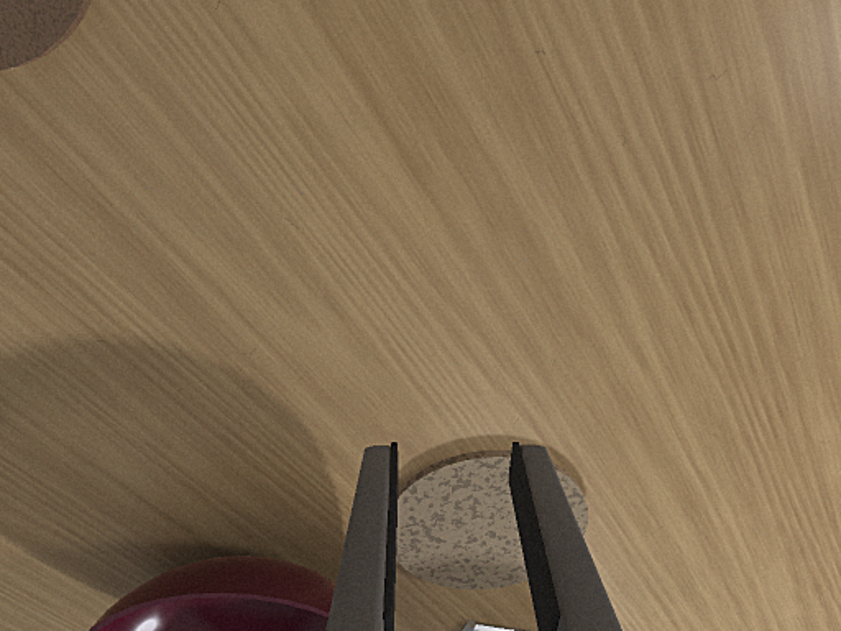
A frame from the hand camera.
Should the TCP slide left or right to align with the coaster at pixel (468, 521)?

right

how far forward along the gripper's pointing direction is the point at (329, 311) relative to the finger tips

6.9 cm

Give the horizontal offset in the image from the fingertips to the point at (329, 311).

left: 3.9 cm

Test item: indicate whether the point at (381, 245) is located left or right of the gripper.

left

From the gripper's perspective, how far above or below its aim is the coaster at pixel (468, 521)?

down: 10.9 cm

how far should the hand go to the side and up or down to be in front of the point at (321, 91)

left: 3.5 cm and up: 7.4 cm

Find the gripper-frame vertical offset from the pointing axis to the point at (329, 311).

up: 0.2 cm

